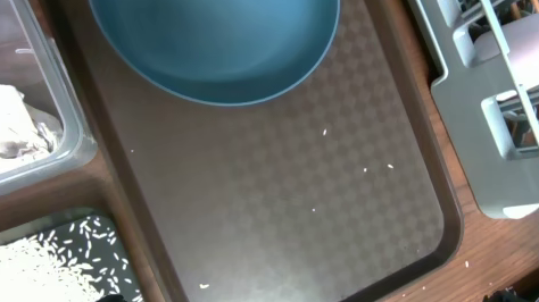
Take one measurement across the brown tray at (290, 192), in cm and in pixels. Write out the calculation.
Physical span ≈ 29.8 cm
Edges: (122, 180), (405, 65)
Span in the image = √((405 − 122)² + (180 − 65)²) = 305 px
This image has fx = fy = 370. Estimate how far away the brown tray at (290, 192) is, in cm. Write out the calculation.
Depth = focal length × physical span / span in the image = 370 × 29.8 / 305 = 36.2 cm
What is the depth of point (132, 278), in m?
0.314
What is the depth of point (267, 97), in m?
0.305
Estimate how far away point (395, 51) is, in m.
0.386
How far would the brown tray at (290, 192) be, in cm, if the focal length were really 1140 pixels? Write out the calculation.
Depth = focal length × physical span / span in the image = 1140 × 29.8 / 305 = 111.4 cm
